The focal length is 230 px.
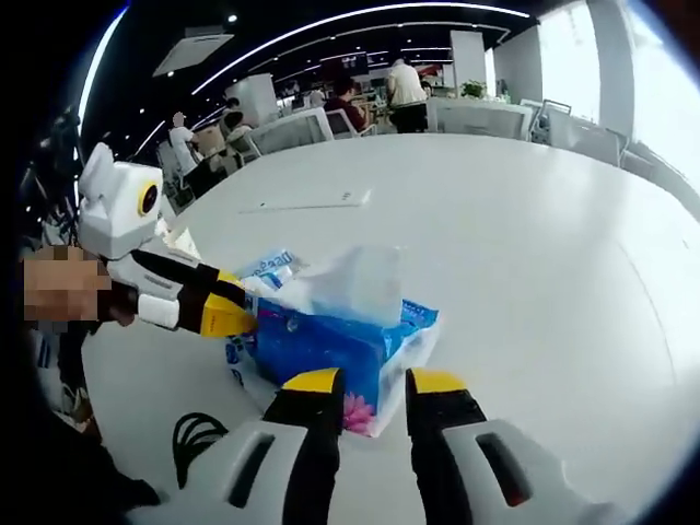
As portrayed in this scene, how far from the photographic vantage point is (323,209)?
404 mm

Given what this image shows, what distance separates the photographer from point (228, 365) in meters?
0.195

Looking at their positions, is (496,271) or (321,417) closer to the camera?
(321,417)

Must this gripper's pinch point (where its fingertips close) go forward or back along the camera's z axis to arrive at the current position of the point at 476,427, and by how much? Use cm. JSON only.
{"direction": "back", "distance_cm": 7.4}

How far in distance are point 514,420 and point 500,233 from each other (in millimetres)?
244

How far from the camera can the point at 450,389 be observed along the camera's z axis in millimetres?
81

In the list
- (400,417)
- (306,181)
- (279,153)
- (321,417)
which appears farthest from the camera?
(279,153)

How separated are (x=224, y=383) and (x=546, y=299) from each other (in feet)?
1.151

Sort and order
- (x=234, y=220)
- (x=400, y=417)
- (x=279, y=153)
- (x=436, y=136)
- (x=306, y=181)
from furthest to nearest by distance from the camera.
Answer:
(x=279, y=153) > (x=436, y=136) > (x=306, y=181) > (x=234, y=220) > (x=400, y=417)

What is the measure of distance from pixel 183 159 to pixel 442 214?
9.187ft

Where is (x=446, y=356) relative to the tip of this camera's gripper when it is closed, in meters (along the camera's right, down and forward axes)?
(0.057, 0.022, 0.051)

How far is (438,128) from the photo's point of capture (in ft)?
2.574

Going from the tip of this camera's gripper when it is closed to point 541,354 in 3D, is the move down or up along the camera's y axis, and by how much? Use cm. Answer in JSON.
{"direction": "down", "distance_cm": 2.6}

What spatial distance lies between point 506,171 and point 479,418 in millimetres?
565

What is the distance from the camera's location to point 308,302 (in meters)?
0.136

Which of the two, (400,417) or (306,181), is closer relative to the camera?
(400,417)

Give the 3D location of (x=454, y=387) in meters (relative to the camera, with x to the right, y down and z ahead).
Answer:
(0.037, 0.051, 0.082)

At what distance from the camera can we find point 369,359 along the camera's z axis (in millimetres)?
115

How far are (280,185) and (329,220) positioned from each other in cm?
29.0

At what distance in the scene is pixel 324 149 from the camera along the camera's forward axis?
79.5 centimetres

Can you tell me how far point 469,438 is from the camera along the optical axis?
49 millimetres

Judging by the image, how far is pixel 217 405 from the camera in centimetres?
16.1

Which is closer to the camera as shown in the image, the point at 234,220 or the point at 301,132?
the point at 234,220

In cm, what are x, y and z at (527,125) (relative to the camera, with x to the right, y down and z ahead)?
(64.6, -56.6, 62.8)

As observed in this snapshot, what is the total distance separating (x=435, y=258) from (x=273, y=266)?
7.96 inches

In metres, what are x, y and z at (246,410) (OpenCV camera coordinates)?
(-0.110, 0.132, 0.158)

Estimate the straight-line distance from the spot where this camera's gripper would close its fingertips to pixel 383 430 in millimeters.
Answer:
70
